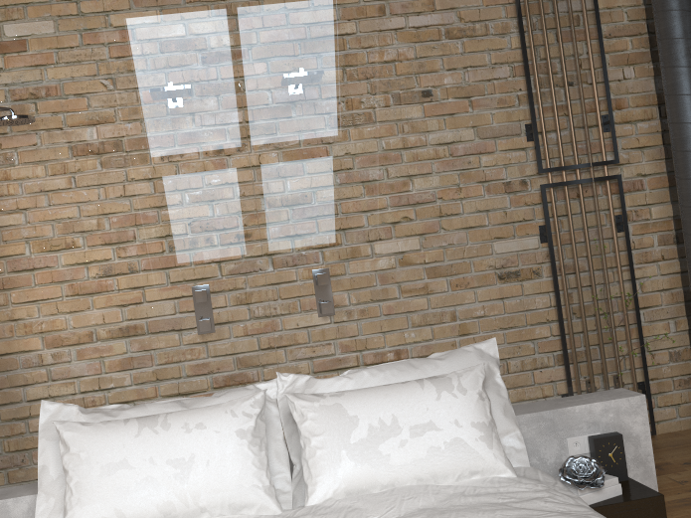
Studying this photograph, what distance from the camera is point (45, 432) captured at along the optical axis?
3120 millimetres

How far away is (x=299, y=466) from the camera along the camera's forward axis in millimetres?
3121

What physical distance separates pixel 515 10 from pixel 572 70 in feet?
1.13

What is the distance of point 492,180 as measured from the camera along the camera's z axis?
3.64 m

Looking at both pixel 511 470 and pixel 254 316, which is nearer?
pixel 511 470

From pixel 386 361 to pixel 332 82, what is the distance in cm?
115

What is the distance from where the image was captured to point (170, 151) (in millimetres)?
3466

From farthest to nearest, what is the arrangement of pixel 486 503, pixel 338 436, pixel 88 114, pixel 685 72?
pixel 685 72
pixel 88 114
pixel 338 436
pixel 486 503

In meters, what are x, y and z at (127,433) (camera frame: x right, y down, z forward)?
(-0.72, 0.58, 2.91)

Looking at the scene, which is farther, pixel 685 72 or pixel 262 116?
pixel 685 72

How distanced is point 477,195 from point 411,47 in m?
0.66

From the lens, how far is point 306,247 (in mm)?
3531

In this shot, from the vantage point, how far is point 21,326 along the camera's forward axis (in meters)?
3.38

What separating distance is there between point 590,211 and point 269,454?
167cm

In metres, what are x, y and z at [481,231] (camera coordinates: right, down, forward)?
(0.56, -0.11, 3.63)

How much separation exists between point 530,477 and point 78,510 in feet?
4.93

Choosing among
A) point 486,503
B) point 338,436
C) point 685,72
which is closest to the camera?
point 486,503

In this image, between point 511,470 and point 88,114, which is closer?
point 511,470

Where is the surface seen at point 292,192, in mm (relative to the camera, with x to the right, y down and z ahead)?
(-211, -267, 3527)

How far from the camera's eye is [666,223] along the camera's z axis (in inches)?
191

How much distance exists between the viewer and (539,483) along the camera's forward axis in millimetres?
2914

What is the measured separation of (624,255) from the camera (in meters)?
4.73

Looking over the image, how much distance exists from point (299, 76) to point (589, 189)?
4.23 ft
